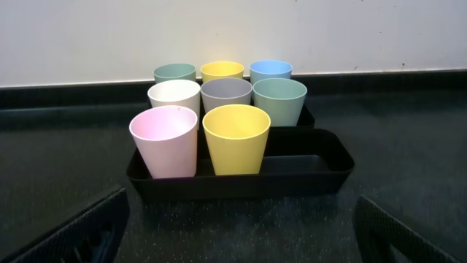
Q1. With the gripper opened to 0.03 meters, will the pink cup fit between the fingers? Return a boolean.
A1. false

Q2. depth from camera for the black tray
[meters]
A2. 0.264 meters

Q3. From where this photo was taken, how far away is the pink cup? [meters]
A3. 0.240 meters

